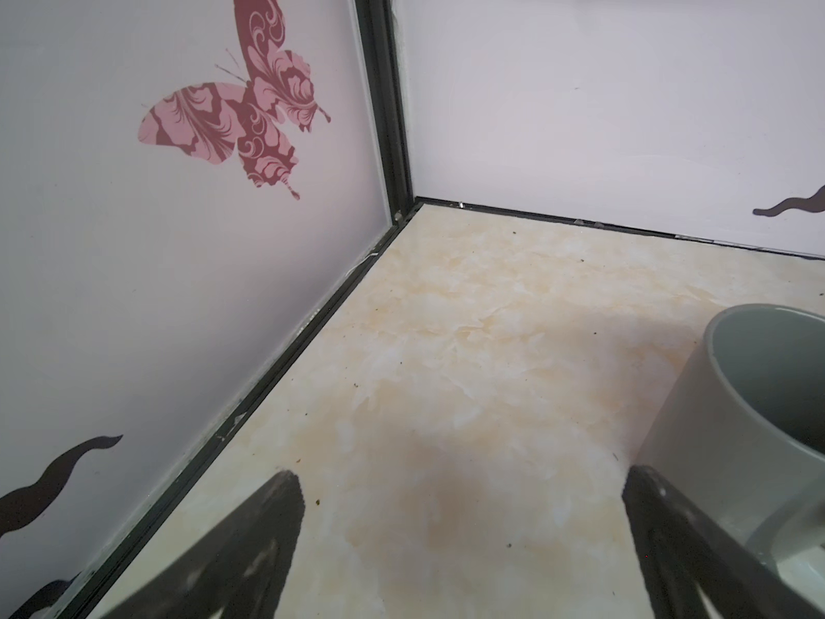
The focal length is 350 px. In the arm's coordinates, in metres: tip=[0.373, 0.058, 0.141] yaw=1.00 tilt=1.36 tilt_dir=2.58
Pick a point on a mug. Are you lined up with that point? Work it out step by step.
Mug: pixel (800, 426)
Going straight down, the gripper lands at: (465, 617)
Offset right in the picture ≈ 0.177 m
Offset up in the picture ≈ 0.056 m
Picture right, in the arm's axes = (cos(yaw), sin(yaw)) = (cos(1.00), sin(1.00)) = (0.540, 0.841)
Picture up, in the arm's axes = (-sin(yaw), cos(yaw)) = (-0.841, 0.540)
Move = offset right × picture right + offset up × picture up = 0.177 × (0.540, 0.841) + 0.056 × (-0.841, 0.540) = (0.048, 0.179) m
New position = tip + move = (0.373, 0.058) + (0.048, 0.179) = (0.421, 0.237) m
Distance to move = √(0.048² + 0.179²) = 0.185 m
Lined up (within 0.02 m)? 0.185 ≥ 0.02, so no
